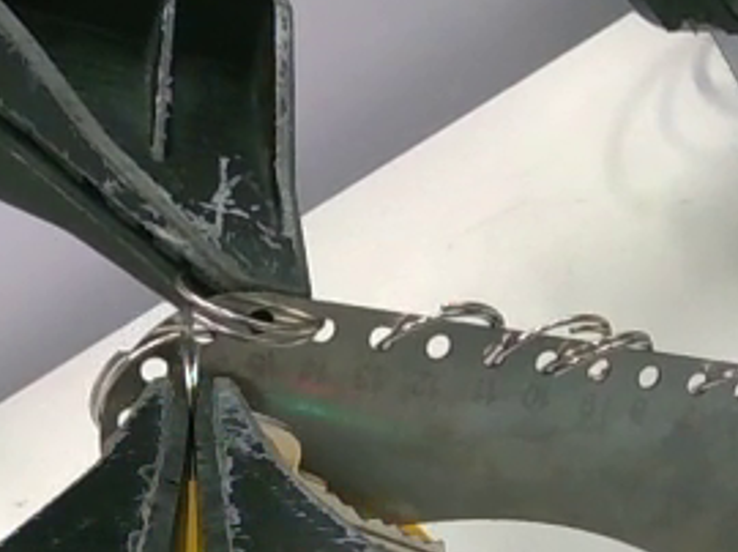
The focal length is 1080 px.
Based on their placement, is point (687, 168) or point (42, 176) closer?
point (42, 176)

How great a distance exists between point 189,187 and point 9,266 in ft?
2.391

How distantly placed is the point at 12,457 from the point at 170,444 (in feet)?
2.290

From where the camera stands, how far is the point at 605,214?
1.727 ft

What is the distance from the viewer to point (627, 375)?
0.175 m

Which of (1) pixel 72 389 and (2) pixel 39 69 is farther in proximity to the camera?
(1) pixel 72 389

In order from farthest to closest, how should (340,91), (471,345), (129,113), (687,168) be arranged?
1. (340,91)
2. (687,168)
3. (129,113)
4. (471,345)

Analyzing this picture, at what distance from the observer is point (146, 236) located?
17.4 cm

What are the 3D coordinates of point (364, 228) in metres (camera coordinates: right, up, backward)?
(-0.005, 0.030, -0.676)

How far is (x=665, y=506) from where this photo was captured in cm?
18.4

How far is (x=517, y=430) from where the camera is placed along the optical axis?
0.172 metres

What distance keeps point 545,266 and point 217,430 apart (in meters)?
0.418

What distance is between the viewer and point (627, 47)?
0.633 meters

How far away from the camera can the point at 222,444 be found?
11.5cm

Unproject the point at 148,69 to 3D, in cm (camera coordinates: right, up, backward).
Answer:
(-4.2, 4.0, -20.2)

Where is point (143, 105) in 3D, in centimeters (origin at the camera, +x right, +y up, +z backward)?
(-4.2, 3.1, -19.4)

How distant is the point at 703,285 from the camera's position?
451 millimetres

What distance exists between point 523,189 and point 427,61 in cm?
19.0

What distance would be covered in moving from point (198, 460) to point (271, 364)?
0.048m

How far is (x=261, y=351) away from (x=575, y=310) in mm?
345

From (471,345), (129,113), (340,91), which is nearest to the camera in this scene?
(471,345)

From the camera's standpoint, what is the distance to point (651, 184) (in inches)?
20.55

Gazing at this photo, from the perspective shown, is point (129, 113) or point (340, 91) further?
point (340, 91)
